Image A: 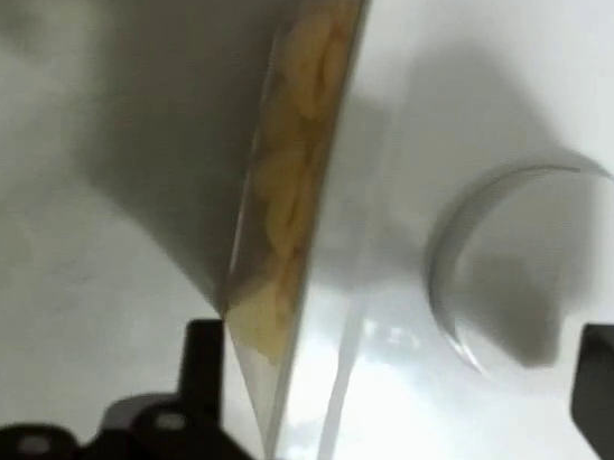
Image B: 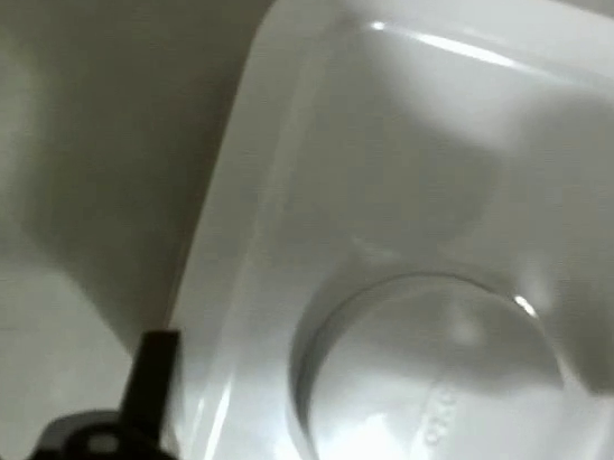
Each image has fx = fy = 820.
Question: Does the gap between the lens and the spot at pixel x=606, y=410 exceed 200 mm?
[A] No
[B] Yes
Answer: A

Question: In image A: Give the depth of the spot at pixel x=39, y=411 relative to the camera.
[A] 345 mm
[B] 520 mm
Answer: A

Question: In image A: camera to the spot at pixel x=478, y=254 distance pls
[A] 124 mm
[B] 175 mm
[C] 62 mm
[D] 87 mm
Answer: B

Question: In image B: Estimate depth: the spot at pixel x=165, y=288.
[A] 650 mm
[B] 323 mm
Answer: B

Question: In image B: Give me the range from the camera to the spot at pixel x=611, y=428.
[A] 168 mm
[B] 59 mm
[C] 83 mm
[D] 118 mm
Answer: A

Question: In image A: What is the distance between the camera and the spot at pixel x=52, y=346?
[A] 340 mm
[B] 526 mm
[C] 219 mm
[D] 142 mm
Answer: A

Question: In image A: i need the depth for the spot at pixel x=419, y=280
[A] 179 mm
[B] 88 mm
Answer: A

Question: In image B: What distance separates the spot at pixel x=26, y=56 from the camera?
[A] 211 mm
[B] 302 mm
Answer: B

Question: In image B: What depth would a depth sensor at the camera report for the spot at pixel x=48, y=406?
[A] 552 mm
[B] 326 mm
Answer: B

